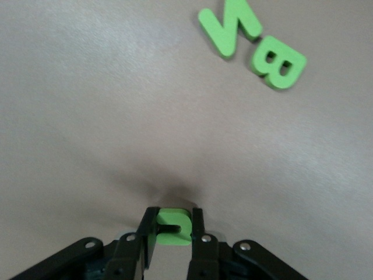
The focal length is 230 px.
### I want to know how far pixel x=135, y=144 is from the green letter at x=174, y=226.
1. 11.8 centimeters
2. 6.2 centimeters
2

### Let me check the distance from pixel x=361, y=201 to pixel x=233, y=253.
1. 5.4 centimeters
2. 11.4 centimeters
2

### Please report the distance between the lens and the green letter at x=174, y=226.
1. 8.8 centimeters
2. 15.5 centimeters
3. 27.1 centimeters
2

### So how far away from us is pixel x=148, y=18 in this picture?
1. 14.3 centimeters
2. 24.2 centimeters
1

### Need depth of pixel x=361, y=201 from the camera.
1. 139.7 centimeters
2. 33.0 centimeters
3. 16.0 centimeters
4. 67.9 centimeters
3

### Estimate the distance from the camera to pixel x=171, y=42.
1. 22.0 centimeters
2. 14.5 centimeters
3. 33.5 centimeters
2

